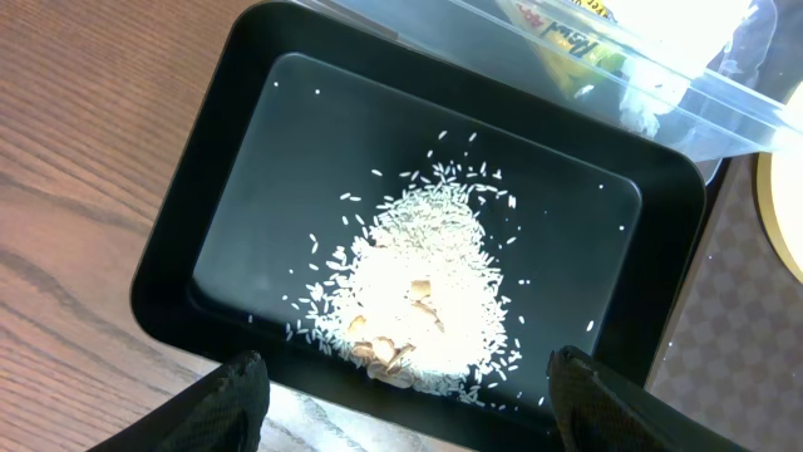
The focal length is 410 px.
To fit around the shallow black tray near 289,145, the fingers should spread 0.188 metres.
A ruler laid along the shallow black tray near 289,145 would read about 0.271 metres.
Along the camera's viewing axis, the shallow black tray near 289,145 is 0.246 metres out.
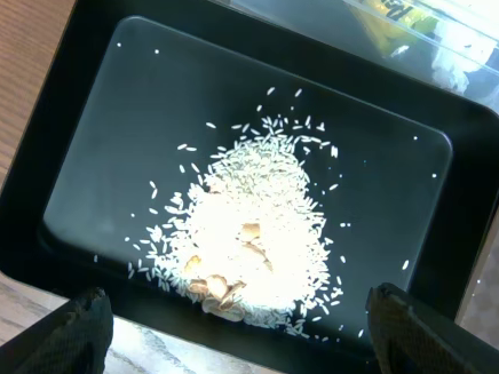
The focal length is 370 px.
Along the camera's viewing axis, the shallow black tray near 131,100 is 0.246 metres out.
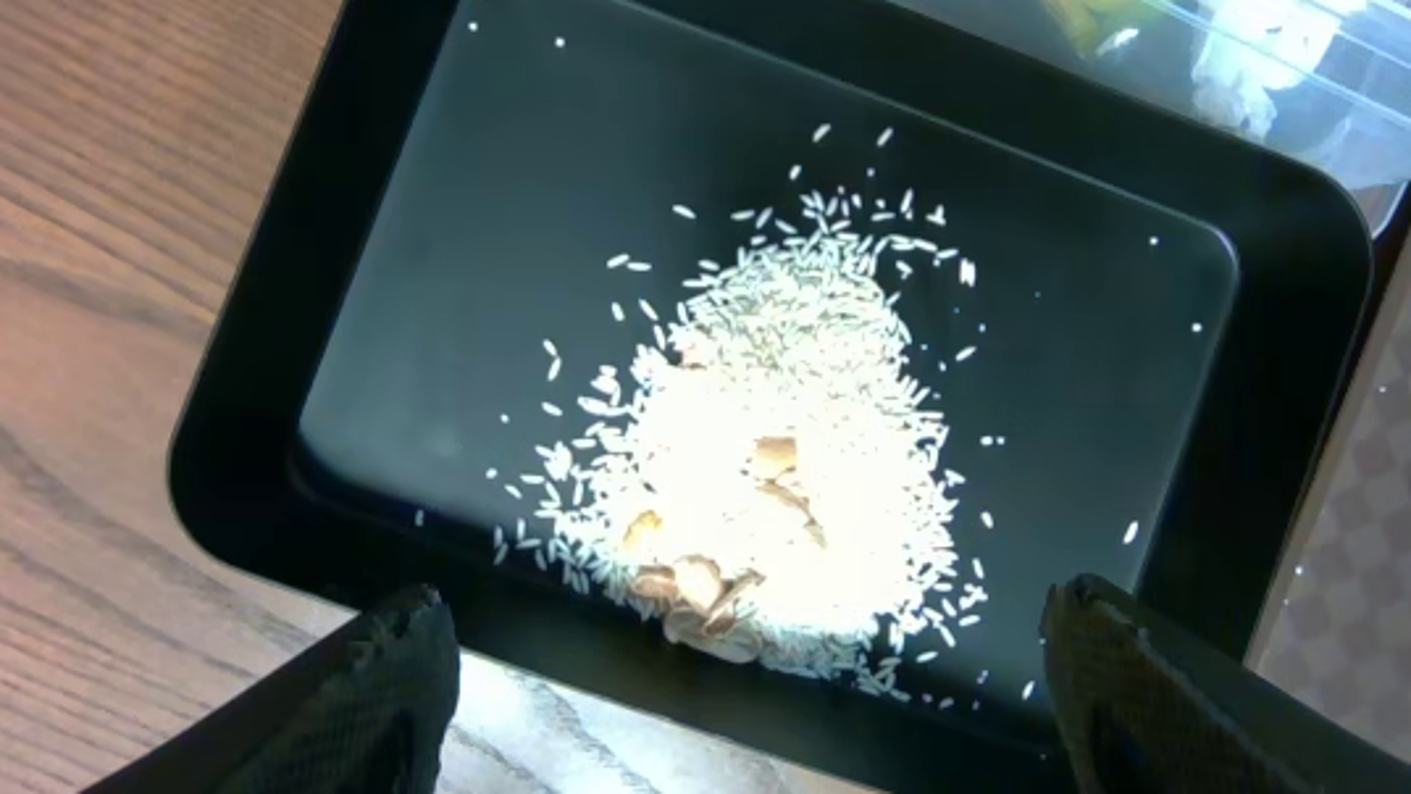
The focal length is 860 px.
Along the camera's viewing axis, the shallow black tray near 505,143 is 0.246 metres out.
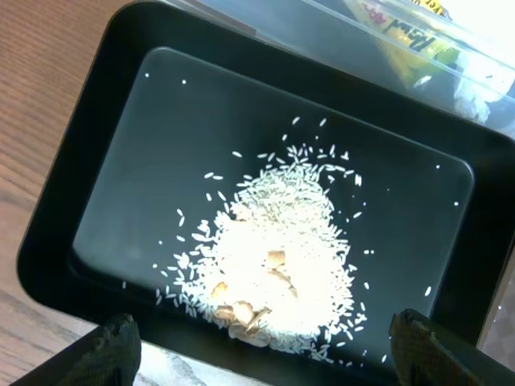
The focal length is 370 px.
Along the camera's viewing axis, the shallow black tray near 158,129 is 0.246 metres out.
